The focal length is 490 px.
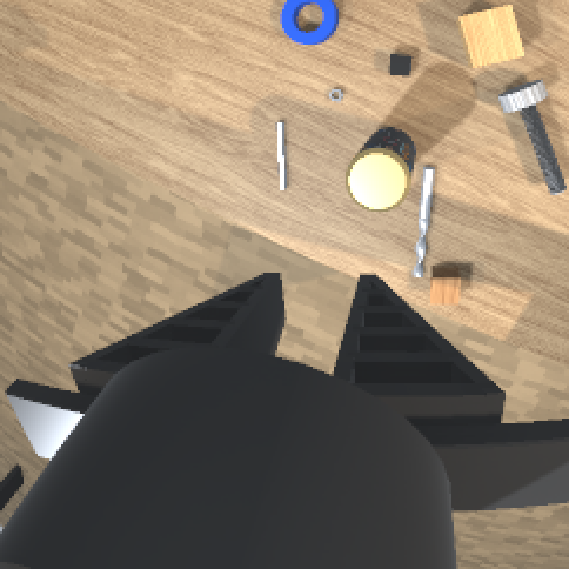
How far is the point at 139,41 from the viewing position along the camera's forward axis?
20.09 inches

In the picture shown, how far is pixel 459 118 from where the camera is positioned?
0.447m

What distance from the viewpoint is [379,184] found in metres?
0.369

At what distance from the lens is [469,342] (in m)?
1.568

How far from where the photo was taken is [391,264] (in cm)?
53.9

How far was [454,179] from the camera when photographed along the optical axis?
47.6cm

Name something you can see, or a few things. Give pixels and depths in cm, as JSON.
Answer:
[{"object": "bolt", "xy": [537, 130], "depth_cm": 40.0}, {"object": "cube", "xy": [400, 64], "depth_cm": 42.3}, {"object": "block", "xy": [445, 285], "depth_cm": 49.8}, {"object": "can", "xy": [382, 170], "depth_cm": 36.4}]
